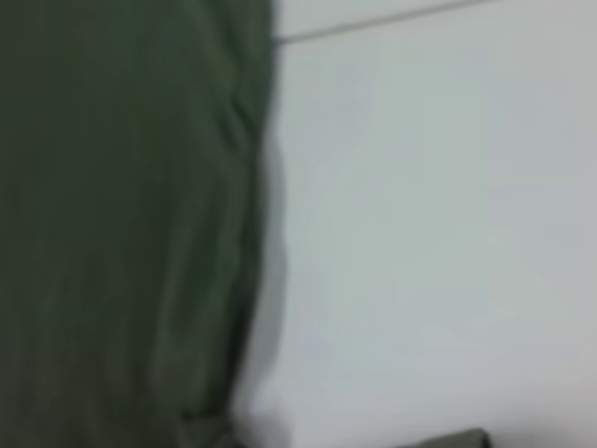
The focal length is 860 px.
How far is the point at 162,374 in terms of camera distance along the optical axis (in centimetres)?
31.4

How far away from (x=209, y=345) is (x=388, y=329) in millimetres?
65

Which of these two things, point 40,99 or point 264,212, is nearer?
point 264,212

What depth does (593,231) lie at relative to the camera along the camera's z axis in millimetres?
283

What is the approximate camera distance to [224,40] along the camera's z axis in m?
0.386

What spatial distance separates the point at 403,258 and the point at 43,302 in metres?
0.149

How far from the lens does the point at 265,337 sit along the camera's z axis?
0.311 metres

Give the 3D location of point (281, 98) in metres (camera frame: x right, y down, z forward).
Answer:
(-0.007, -0.053, 0.361)

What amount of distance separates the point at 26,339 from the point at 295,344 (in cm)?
11.4

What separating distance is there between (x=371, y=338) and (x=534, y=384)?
5.6 cm

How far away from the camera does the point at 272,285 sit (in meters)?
0.320

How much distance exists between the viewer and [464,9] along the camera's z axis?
348mm

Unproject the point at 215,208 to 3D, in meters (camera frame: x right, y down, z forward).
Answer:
(-0.033, -0.006, 0.341)

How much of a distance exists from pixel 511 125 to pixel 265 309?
112 millimetres

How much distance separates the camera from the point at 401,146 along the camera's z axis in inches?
12.92

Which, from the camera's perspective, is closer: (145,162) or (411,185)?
(411,185)

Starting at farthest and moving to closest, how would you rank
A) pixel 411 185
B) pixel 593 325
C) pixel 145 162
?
pixel 145 162, pixel 411 185, pixel 593 325

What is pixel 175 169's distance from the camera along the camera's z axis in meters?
0.360

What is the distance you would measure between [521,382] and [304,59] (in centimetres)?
16.7

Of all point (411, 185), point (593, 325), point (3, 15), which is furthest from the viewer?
point (3, 15)

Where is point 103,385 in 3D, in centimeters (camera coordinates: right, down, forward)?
(-7.2, 6.0, 32.3)

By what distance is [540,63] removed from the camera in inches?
12.68
